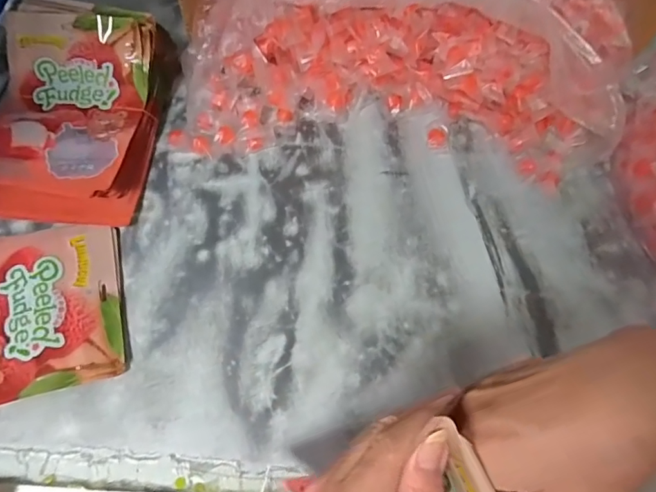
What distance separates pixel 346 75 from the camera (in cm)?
54.0

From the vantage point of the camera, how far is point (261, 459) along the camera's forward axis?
1.286 feet

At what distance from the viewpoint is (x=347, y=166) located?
53.1cm

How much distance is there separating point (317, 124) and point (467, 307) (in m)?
0.281

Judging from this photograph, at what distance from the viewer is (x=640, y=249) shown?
1.675ft

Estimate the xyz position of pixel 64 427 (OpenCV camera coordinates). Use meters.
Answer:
(-0.227, 0.157, 0.390)

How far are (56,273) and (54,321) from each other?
0.049m

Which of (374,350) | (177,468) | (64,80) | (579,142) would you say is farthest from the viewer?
(579,142)

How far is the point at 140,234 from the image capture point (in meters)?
0.472

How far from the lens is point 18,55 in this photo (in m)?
0.492

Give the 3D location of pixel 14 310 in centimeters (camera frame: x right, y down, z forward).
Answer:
(-29.4, 6.0, 41.7)

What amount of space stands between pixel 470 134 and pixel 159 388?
0.459 metres

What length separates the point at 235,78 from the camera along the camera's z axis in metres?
0.528

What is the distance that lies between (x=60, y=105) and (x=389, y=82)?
39.2cm

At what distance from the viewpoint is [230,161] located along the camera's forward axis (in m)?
0.520

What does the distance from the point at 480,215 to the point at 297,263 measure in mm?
219

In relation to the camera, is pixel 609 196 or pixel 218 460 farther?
pixel 609 196

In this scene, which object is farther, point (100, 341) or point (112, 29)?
point (112, 29)

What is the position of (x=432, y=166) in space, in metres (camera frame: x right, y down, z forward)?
(0.127, -0.097, 0.540)

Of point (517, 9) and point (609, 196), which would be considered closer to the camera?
point (517, 9)

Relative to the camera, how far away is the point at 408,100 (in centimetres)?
56.8

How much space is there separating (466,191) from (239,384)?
0.330 metres

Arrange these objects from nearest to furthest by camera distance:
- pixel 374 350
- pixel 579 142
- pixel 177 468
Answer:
pixel 177 468 < pixel 374 350 < pixel 579 142
